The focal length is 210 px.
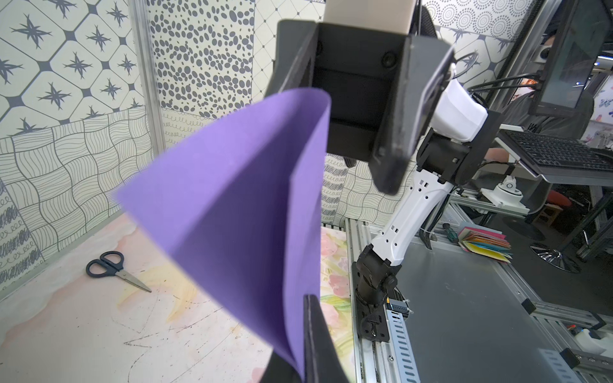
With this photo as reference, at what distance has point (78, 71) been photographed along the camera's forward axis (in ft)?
1.687

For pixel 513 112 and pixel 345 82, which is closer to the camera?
pixel 345 82

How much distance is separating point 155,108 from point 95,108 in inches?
7.41

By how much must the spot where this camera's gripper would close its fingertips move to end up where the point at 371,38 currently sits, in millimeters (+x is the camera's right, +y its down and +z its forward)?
(36, -123, 17)

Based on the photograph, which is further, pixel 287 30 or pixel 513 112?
pixel 513 112

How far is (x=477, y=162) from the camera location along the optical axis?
14.80 inches

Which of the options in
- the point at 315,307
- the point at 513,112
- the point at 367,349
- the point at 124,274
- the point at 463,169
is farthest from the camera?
the point at 513,112

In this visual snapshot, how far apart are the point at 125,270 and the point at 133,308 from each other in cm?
11.1

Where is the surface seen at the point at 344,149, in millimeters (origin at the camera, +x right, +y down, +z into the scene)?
(29, -23, 145)

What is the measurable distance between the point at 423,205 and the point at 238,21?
2.136ft

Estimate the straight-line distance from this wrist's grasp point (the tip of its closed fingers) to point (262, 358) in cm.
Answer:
42.2

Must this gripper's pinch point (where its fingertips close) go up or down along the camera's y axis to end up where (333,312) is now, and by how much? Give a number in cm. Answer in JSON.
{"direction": "down", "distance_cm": 23.5}

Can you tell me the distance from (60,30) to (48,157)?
26.4cm

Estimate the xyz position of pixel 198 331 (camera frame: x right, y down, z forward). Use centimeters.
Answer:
(-21.2, 27.6, 43.7)

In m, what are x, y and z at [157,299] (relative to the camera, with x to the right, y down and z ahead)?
(-0.320, 0.234, 0.475)

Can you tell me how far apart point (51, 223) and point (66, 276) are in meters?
0.134

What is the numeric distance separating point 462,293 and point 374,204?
1.158 feet

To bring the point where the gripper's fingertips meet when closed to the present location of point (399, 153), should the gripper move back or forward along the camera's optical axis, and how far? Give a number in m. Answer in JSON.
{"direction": "back", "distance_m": 0.032}

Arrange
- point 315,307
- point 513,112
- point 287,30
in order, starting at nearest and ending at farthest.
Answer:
1. point 315,307
2. point 287,30
3. point 513,112

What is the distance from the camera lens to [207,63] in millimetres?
665

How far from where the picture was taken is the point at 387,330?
0.488 metres

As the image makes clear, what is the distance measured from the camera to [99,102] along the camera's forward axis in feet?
1.895

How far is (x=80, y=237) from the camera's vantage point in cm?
58.5

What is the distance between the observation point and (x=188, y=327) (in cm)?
44.0

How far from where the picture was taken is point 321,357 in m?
0.062

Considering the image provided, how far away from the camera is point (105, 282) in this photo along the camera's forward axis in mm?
483

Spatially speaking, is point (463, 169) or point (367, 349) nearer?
point (463, 169)
